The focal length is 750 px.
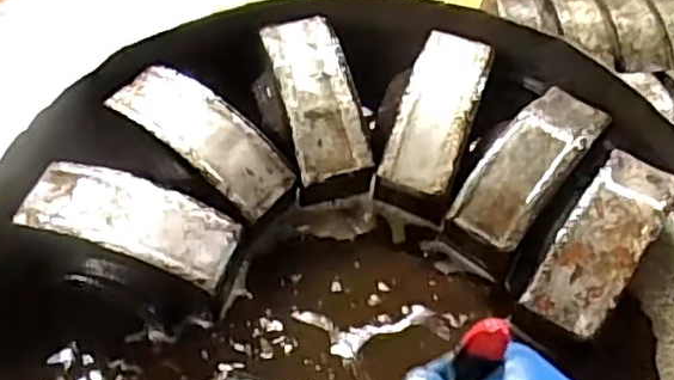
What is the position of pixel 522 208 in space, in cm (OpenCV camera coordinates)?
(14.3, 1.4, 57.9)

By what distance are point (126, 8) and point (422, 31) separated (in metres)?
0.78

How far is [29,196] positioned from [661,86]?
788 mm

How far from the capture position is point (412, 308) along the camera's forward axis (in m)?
0.59

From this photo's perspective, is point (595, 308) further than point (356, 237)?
No

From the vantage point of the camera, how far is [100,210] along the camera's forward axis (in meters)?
0.54

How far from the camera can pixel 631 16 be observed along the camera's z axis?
1.05 m

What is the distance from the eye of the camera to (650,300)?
606 millimetres

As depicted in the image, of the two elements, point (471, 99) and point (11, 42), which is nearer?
point (471, 99)

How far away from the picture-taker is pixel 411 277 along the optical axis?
0.60 m

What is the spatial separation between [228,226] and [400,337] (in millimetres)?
157

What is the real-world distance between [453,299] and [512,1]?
1.936ft

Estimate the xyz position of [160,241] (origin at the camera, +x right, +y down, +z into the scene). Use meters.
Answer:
(-0.126, 0.037, 0.533)

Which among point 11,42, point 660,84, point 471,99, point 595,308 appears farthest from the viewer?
point 11,42

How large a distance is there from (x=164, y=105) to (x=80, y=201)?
0.11 meters

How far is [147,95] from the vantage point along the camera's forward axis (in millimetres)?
616

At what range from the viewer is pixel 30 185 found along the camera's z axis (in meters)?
0.57

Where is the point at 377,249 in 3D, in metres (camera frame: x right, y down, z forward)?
(0.033, 0.049, 0.617)

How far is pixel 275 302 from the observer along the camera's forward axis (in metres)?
0.59

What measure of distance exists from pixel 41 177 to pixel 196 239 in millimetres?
134

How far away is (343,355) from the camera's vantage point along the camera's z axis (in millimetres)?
566

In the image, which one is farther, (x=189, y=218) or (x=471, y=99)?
(x=471, y=99)

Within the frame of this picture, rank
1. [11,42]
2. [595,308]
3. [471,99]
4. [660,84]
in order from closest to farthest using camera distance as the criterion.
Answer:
[595,308] → [471,99] → [660,84] → [11,42]
